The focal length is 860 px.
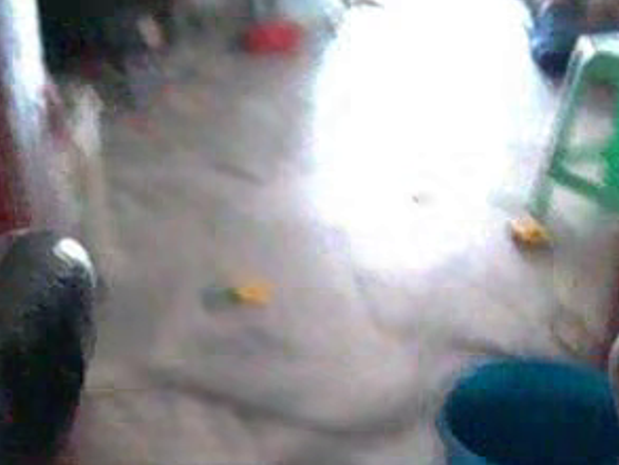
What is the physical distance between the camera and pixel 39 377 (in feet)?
0.26

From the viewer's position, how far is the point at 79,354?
0.308 feet

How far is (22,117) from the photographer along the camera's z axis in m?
1.04

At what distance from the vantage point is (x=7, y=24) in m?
1.00
